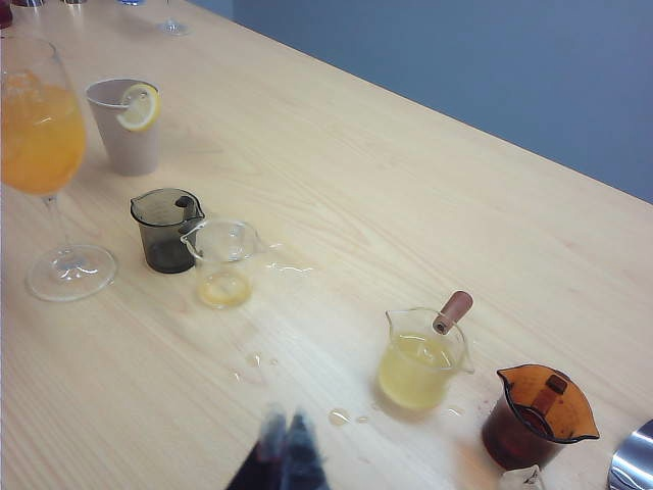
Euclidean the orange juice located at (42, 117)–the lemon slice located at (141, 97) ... 7.3 inches
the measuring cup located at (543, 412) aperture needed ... 3.0 inches
